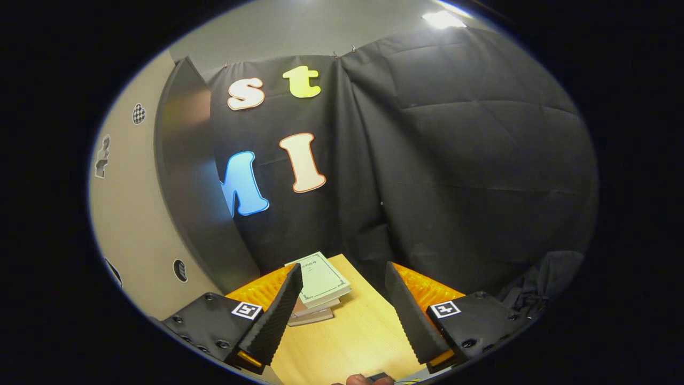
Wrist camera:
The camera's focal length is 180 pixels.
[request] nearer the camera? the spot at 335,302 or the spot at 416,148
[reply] the spot at 335,302
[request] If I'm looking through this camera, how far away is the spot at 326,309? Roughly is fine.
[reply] about 452 millimeters
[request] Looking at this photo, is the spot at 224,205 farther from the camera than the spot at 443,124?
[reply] no
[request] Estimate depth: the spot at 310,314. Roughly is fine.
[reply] about 430 millimeters
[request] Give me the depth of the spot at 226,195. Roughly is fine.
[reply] about 594 millimeters
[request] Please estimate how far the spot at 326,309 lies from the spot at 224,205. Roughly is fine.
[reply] about 518 millimeters
